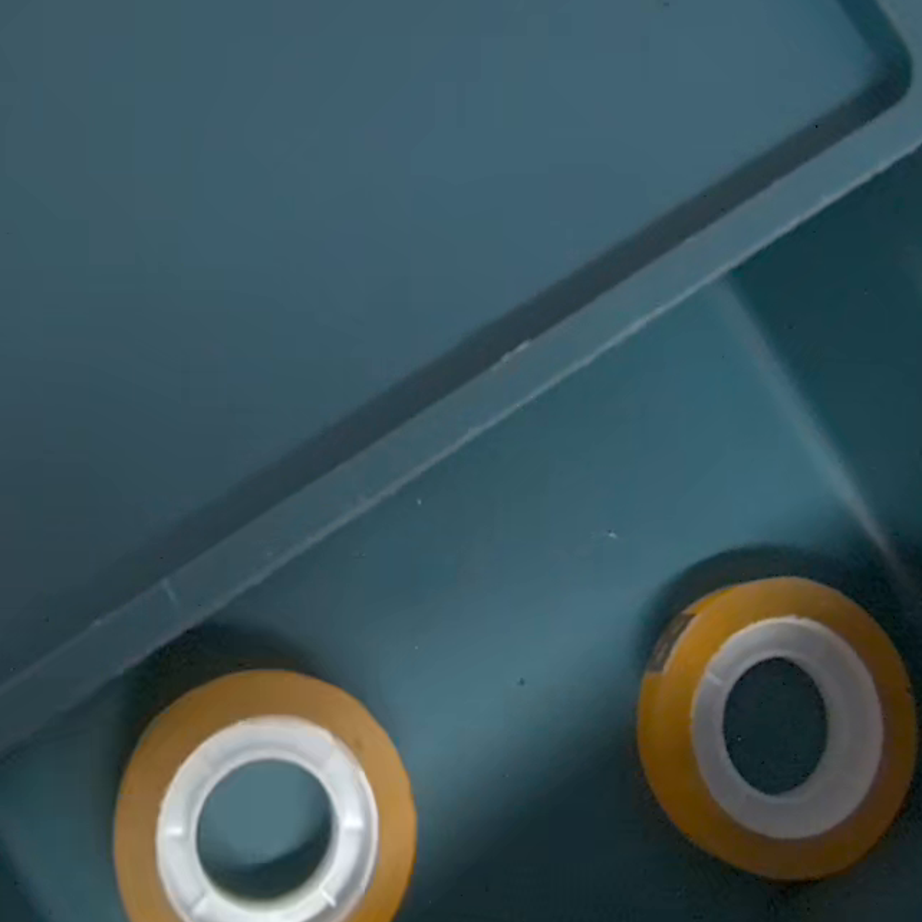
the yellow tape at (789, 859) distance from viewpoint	7 inches.
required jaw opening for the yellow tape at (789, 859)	2 inches.
